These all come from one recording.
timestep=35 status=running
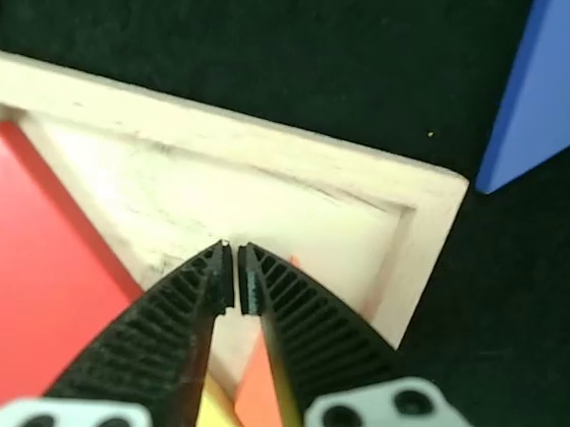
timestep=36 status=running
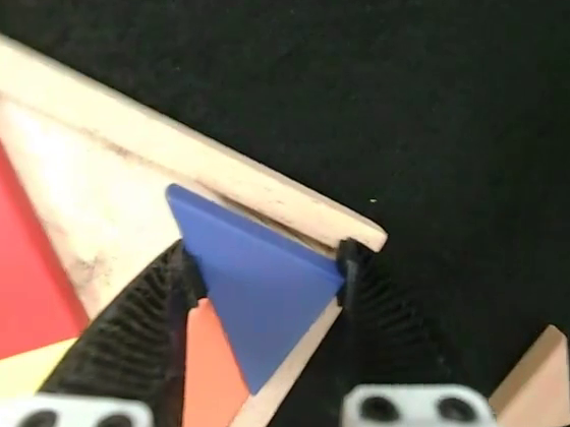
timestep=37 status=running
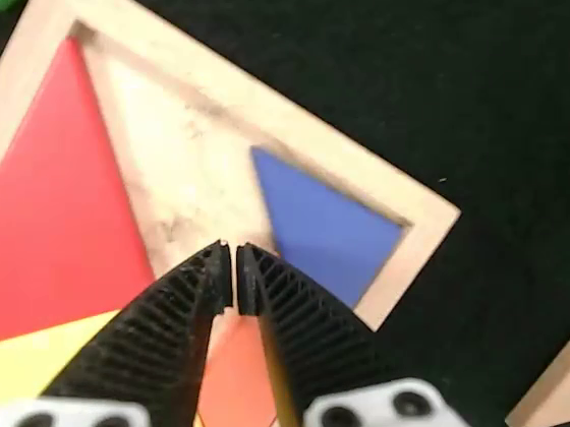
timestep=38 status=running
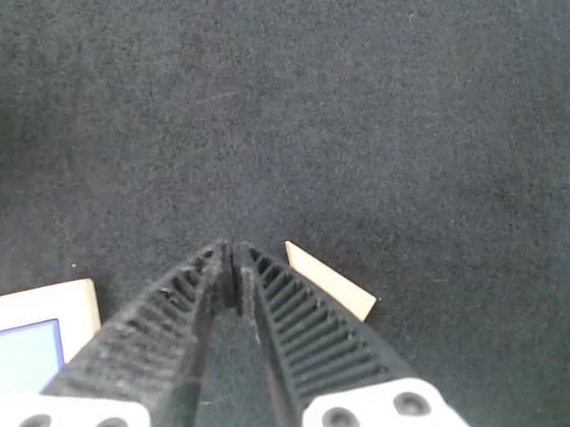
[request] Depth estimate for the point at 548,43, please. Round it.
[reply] approximately 0.18 m
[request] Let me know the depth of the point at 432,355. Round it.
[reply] approximately 0.16 m
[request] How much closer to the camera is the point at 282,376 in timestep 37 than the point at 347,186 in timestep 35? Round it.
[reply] 0.03 m
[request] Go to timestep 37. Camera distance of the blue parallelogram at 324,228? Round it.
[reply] approximately 0.13 m
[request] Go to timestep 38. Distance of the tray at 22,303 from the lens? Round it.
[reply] approximately 0.14 m
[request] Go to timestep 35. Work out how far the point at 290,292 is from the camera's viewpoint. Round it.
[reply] approximately 0.11 m
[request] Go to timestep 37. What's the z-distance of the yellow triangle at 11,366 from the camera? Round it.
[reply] approximately 0.13 m
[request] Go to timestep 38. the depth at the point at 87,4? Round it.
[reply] approximately 0.16 m
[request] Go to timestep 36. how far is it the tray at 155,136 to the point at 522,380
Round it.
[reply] approximately 0.14 m
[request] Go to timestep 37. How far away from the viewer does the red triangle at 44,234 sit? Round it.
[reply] approximately 0.12 m
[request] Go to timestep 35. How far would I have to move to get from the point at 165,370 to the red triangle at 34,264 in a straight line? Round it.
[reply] approximately 0.06 m
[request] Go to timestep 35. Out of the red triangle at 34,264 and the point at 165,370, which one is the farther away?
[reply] the red triangle at 34,264
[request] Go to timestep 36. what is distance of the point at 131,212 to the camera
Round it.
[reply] approximately 0.13 m
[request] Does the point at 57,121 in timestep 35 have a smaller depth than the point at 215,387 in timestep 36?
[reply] yes
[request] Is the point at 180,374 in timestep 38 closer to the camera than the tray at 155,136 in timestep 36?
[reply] yes
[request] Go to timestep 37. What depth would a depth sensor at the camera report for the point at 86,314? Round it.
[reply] approximately 0.13 m
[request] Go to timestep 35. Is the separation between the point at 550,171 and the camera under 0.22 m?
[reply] yes
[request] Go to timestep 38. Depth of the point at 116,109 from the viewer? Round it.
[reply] approximately 0.16 m
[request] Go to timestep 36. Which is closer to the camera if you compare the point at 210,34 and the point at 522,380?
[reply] the point at 210,34
